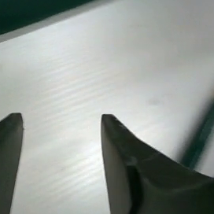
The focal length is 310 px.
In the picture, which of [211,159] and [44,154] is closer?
[44,154]

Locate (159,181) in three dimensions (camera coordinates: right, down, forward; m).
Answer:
(0.011, 0.016, 0.071)

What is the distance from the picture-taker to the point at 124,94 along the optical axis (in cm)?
23.4

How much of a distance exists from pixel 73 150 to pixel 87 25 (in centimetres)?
9.2

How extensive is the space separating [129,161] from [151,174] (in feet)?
0.039

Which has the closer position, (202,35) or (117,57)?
(117,57)

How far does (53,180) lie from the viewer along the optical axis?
0.222m

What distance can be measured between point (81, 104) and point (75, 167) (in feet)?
0.152

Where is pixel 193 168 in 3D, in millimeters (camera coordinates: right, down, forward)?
(64, 46, 241)

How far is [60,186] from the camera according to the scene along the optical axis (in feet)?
0.733

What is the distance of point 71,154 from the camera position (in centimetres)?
22.4

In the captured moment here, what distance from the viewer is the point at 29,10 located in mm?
203

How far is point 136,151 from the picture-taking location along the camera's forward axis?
0.320ft

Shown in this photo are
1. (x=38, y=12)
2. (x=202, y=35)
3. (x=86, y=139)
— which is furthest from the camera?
(x=202, y=35)

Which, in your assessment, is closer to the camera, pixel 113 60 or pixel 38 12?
pixel 38 12

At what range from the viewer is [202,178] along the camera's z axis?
0.075 m

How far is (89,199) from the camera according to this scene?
0.230 meters

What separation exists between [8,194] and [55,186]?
10.5 cm

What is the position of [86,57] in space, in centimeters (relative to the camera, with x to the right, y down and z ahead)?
(-1.5, -3.7, 22.3)

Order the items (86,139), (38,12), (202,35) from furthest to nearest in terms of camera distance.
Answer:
(202,35) > (86,139) > (38,12)

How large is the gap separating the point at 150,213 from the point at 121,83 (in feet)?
0.570

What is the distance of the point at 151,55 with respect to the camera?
23.8 cm

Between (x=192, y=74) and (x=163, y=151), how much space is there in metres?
0.065
